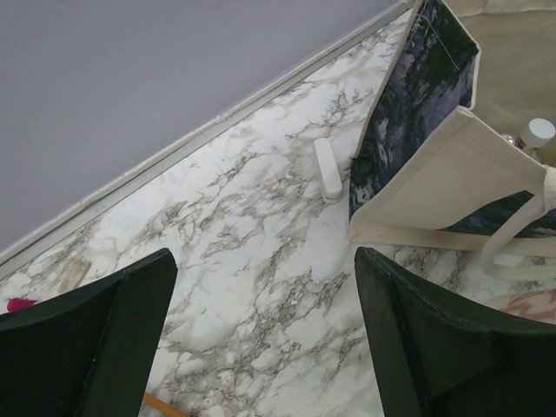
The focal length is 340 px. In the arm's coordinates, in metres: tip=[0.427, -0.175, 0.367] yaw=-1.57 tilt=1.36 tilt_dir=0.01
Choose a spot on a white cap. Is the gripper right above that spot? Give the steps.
White cap: at (539, 130)
Where the gripper would land: (279, 347)
Offset right in the picture ≈ 0.310 m
Offset up in the picture ≈ 0.216 m
Picture right, in the arm's axes = (cos(yaw), sin(yaw)) = (cos(-1.57), sin(-1.57)) = (0.001, -1.000)
Picture up, in the arm's axes = (-sin(yaw), cos(yaw)) = (1.000, 0.001)
Move = offset right × picture right + offset up × picture up = 0.310 × (0.001, -1.000) + 0.216 × (1.000, 0.001) = (0.216, -0.310) m
New position = tip + move = (0.427, -0.175) + (0.216, -0.310) = (0.643, -0.485) m
Length of the move = √(0.216² + (-0.310)²) = 0.378 m
Lined up (within 0.02 m)? 0.378 ≥ 0.02, so no
